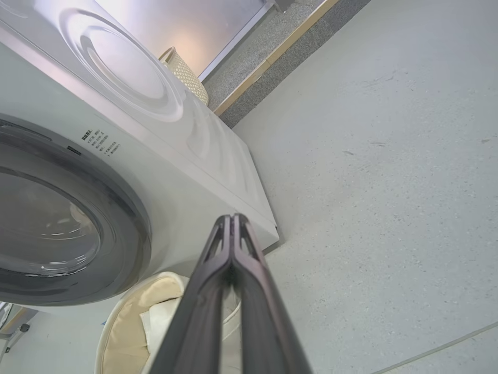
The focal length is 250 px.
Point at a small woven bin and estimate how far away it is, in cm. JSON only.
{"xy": [184, 71], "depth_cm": 106.3}
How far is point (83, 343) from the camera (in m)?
1.116
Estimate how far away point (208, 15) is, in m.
1.191
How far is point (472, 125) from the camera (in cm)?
49.7
